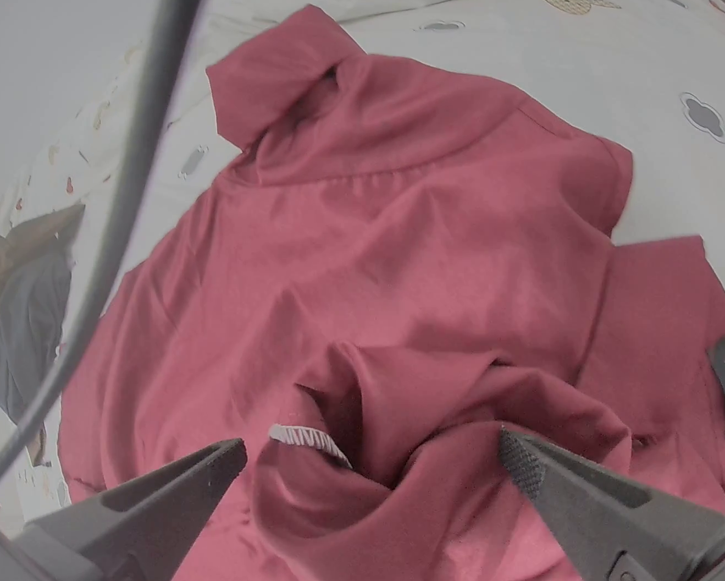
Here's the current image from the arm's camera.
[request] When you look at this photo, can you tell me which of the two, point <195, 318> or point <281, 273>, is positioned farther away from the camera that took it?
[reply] point <195, 318>
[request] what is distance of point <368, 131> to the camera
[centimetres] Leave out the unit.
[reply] 15.7
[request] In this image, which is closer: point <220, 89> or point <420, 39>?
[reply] point <220, 89>
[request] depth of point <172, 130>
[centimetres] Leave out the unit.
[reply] 32.9
